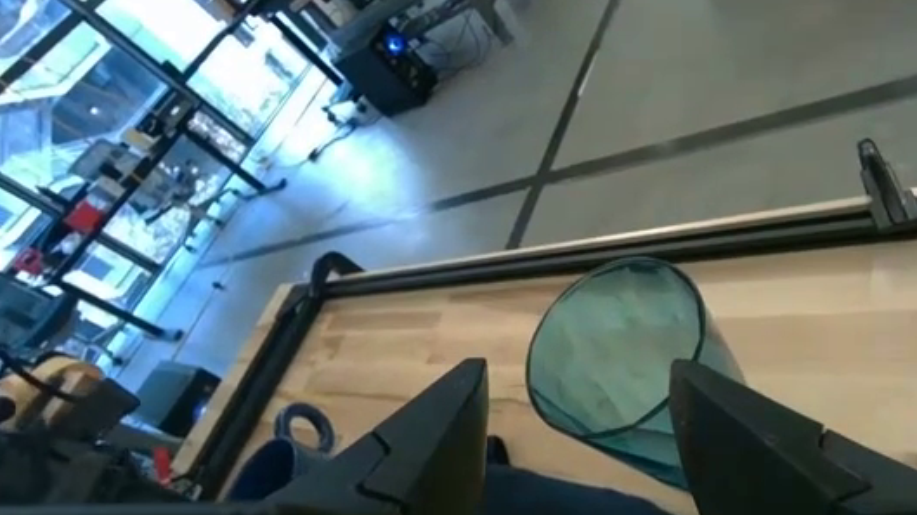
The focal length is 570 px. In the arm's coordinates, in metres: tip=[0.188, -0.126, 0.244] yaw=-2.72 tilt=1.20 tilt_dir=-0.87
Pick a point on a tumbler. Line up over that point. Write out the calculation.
Tumbler: at (621, 366)
Going straight down, the gripper lands: below the picture
Error right in the picture ≈ -0.064 m
Error up in the picture ≈ 0.110 m
Picture right, in the arm's axes = (cos(yaw), sin(yaw)) = (cos(-2.72), sin(-2.72)) = (-0.912, -0.409)
Picture up, in the arm's axes = (-sin(yaw), cos(yaw)) = (0.409, -0.912)
Move = error right × picture right + error up × picture up = -0.064 × (-0.912, -0.409) + 0.110 × (0.409, -0.912) = (0.103, -0.074) m
Goal = tip + move = (0.188, -0.126) + (0.103, -0.074) = (0.291, -0.200) m
Distance to move = √(0.103² + (-0.074)²) = 0.127 m
Lined up to begin with (within 0.02 m)? 0.127 ≥ 0.02, so no
